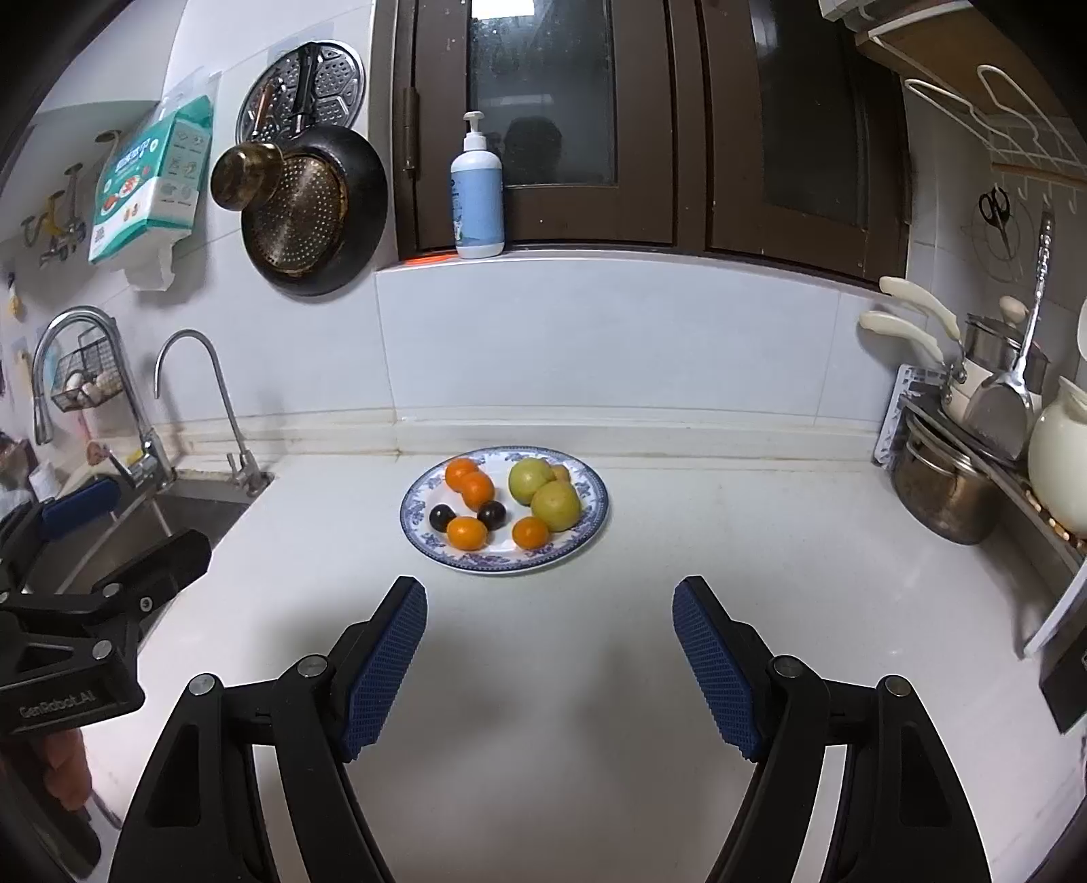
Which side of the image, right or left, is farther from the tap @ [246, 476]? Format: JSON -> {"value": "right"}
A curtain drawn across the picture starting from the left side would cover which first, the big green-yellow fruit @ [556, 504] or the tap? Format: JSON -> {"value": "the tap"}
